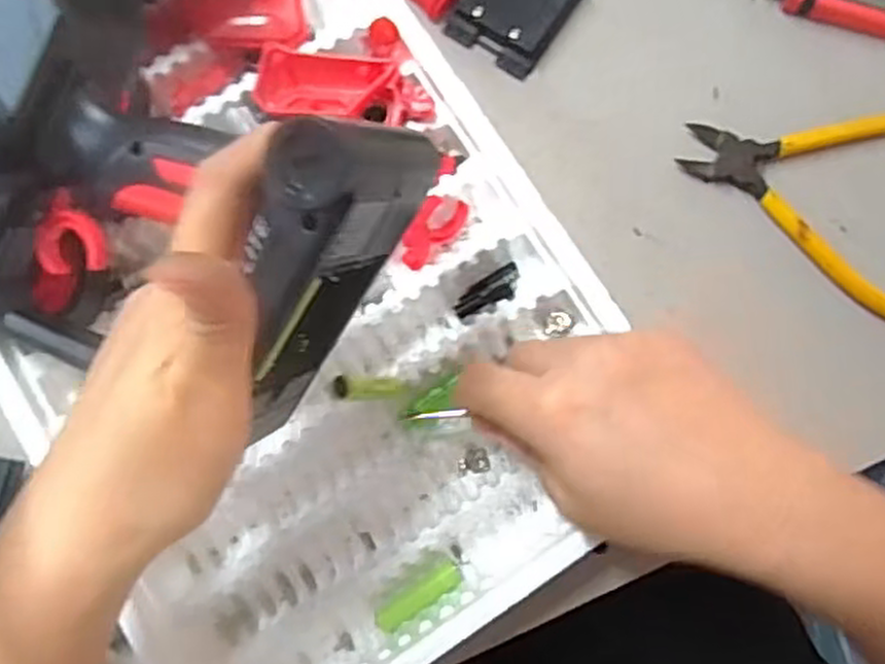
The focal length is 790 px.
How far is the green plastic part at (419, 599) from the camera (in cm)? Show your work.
Edge pixels: (374, 621), (457, 563)
Actual span ~ 4.6 cm
Apparent span = sqrt((457 - 374)**2 + (621 - 563)**2) = 101 px
Depth = focal length * actual span / apparent span = 790 * 4.6 / 101 = 36.0 cm
